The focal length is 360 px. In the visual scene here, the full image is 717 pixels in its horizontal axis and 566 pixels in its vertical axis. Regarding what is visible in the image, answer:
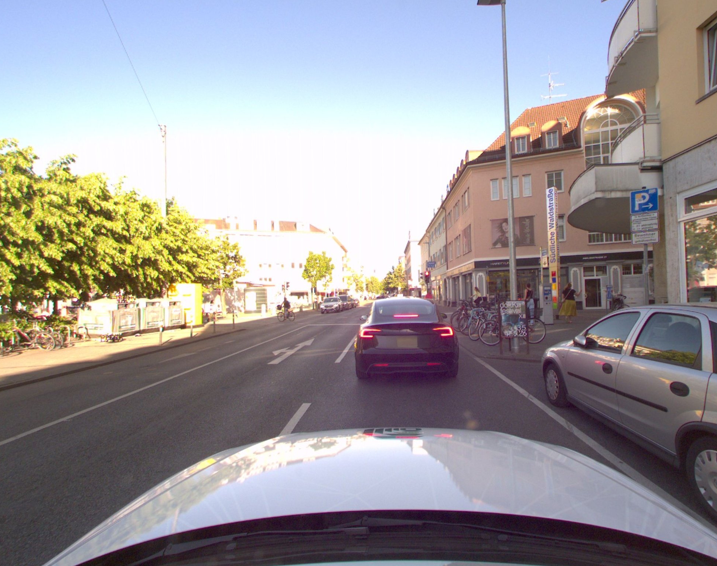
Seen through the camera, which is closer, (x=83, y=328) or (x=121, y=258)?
(x=83, y=328)

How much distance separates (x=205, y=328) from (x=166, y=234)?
17.2ft

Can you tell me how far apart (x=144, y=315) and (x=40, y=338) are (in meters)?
4.44

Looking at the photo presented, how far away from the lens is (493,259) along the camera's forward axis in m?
26.0

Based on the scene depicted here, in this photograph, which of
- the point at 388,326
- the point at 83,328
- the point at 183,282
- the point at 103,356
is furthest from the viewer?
the point at 183,282

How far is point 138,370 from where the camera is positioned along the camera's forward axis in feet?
29.1

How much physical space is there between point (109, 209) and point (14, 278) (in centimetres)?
502

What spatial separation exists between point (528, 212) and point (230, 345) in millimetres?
22014

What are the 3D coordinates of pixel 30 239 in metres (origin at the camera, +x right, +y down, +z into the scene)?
(-10.75, -1.39, 12.84)

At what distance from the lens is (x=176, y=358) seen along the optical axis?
413 inches

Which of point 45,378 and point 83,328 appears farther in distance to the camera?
point 83,328

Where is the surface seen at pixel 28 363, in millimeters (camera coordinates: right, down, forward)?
(-8796, 2160, 10391)

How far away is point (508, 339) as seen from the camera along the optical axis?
8732 millimetres

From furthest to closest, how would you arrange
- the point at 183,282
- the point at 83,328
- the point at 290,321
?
the point at 290,321 > the point at 183,282 > the point at 83,328

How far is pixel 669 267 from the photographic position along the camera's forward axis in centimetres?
788

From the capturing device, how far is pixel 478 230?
26.6 metres

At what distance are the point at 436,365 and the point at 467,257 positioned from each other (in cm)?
2536

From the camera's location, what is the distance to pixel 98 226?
15456 mm

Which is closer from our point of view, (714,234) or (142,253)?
(714,234)

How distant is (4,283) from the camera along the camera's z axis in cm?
1186

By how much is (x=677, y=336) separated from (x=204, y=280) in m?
24.3

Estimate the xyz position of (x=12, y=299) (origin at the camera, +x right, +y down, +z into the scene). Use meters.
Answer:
(-11.25, 0.54, 12.75)

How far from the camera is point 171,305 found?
1886cm
